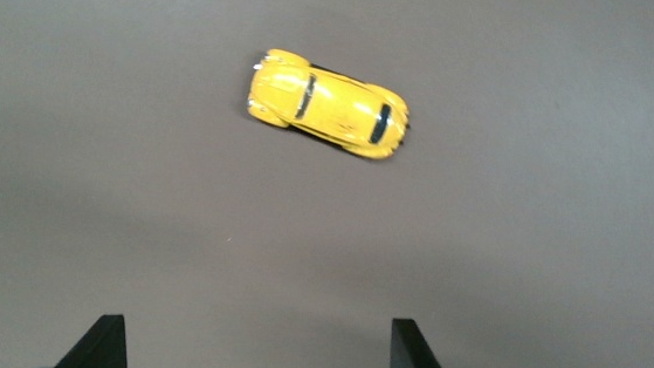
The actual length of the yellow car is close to 10.4 cm.
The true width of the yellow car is 4.2 cm.
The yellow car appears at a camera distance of 27.8 cm.
